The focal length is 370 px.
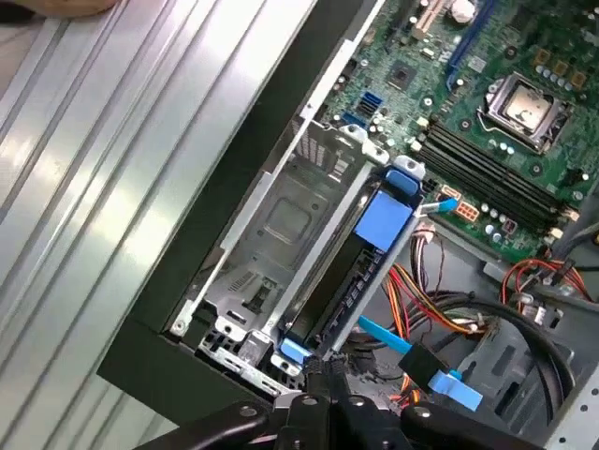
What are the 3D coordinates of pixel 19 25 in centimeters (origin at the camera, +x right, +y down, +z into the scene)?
(-28.0, -20.3, 36.7)

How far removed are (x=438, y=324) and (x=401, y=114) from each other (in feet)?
0.64

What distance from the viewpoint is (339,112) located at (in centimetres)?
33.1

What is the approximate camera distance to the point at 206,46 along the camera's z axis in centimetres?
35.2

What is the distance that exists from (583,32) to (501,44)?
0.07 meters

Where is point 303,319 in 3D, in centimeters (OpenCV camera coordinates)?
(0.2, 4.8, 20.0)

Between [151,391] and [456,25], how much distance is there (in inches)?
14.46

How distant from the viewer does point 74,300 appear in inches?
14.24

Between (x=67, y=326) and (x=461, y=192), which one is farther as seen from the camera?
(x=67, y=326)

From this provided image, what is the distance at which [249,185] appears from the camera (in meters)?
0.18

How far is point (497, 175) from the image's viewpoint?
12.74 inches

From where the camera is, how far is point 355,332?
0.28m

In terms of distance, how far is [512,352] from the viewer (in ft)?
0.95

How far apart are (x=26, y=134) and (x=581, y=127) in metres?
0.52

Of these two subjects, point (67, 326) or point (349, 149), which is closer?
point (349, 149)

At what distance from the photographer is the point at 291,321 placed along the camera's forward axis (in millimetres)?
203

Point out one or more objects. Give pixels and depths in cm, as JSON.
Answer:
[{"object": "drive cage", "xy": [270, 235], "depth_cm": 35.0}, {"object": "motherboard", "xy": [510, 112], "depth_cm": 32.1}, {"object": "black case wall", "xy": [167, 281], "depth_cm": 18.1}, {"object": "disk", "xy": [351, 276], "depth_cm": 19.9}]
